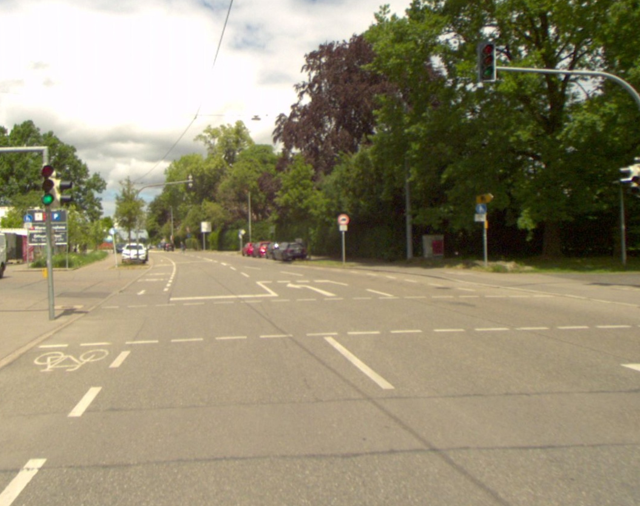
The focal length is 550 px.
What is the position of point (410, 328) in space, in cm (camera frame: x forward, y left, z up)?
(1037, -150, -134)

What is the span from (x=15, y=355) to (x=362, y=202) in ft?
87.7

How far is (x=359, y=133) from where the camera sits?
50.2 m

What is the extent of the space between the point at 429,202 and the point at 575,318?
2281 centimetres

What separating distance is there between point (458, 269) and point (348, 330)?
17.1 meters

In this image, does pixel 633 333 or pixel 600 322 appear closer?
pixel 633 333

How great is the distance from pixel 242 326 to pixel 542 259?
2162 centimetres

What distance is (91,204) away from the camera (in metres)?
68.9

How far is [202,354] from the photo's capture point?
8101mm

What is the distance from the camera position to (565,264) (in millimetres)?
26506

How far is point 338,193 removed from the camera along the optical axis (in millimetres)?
38775

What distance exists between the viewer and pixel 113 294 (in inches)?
661

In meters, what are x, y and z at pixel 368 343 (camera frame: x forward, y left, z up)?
(8.95, -0.66, -1.41)

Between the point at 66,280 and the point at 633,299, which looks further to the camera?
the point at 66,280

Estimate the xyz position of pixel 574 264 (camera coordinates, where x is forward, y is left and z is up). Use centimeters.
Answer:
(2636, -1074, -45)

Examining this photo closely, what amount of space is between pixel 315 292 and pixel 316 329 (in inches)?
269

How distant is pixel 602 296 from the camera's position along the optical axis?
15.5 m

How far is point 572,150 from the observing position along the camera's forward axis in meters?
26.0

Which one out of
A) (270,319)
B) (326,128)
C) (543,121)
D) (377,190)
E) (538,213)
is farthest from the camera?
(326,128)

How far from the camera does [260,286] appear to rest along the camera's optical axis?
1955cm

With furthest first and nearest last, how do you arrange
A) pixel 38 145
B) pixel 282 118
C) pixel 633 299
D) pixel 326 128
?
pixel 38 145 → pixel 282 118 → pixel 326 128 → pixel 633 299

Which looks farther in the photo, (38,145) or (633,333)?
(38,145)

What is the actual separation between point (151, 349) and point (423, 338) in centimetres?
441
